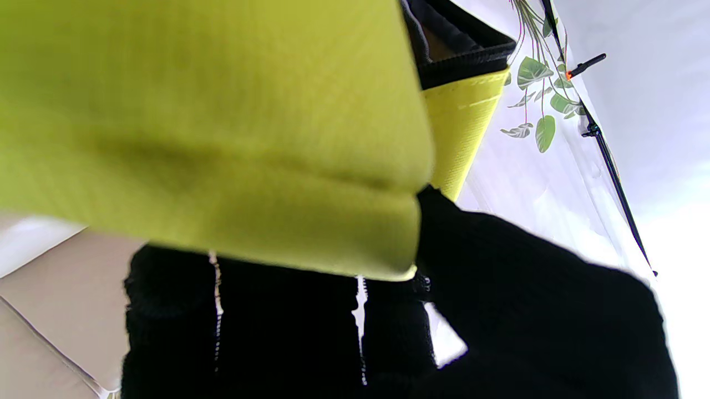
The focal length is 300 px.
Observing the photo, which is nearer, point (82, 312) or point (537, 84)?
point (82, 312)

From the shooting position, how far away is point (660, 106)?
29.13 inches

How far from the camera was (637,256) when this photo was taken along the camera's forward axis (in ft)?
2.760

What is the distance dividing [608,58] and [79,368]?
1.237m

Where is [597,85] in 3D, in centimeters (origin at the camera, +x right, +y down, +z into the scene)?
(68.5, -30.4, 80.1)

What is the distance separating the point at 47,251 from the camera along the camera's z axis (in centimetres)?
42.3

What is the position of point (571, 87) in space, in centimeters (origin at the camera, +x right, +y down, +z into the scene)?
(59.6, -29.0, 78.0)

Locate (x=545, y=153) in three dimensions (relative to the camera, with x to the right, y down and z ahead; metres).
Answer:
(0.515, -0.114, 0.762)

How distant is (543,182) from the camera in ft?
2.485

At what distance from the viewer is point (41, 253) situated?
0.417m

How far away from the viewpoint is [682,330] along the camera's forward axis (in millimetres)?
923

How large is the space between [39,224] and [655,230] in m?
1.402

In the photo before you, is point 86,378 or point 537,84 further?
point 537,84

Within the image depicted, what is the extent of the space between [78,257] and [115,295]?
77 millimetres

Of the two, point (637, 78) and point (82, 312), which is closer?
point (82, 312)

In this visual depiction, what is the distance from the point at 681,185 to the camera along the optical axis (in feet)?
2.560

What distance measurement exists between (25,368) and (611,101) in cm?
129.5

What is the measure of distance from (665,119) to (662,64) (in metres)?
0.139

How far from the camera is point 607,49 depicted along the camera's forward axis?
2.478ft

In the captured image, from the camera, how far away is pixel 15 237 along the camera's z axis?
1.301ft

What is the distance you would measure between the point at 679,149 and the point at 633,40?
303 mm
